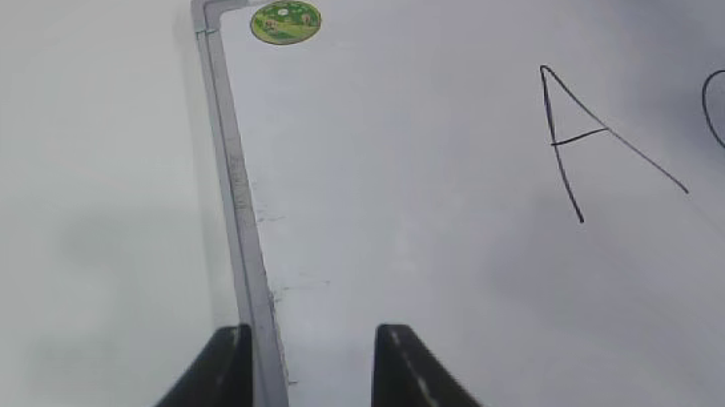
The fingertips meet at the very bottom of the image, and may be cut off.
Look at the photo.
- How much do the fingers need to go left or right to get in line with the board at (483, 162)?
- Right: 0.107 m
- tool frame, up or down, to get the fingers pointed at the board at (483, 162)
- Down
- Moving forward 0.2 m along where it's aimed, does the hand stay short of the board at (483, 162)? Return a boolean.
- True
